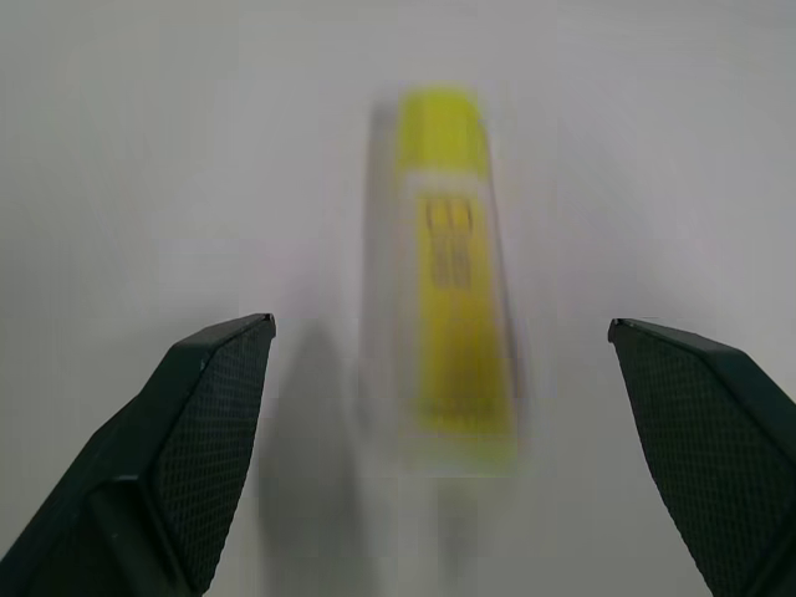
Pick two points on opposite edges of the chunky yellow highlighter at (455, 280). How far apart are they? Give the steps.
Physical size ≈ 2.7 cm
Endpoints: (401, 286), (502, 275)
Size in pixels = √((502 - 401)² + (286 - 275)²) = 102 px
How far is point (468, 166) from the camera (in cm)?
14.5
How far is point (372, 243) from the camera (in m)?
0.14
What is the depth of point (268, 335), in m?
0.10
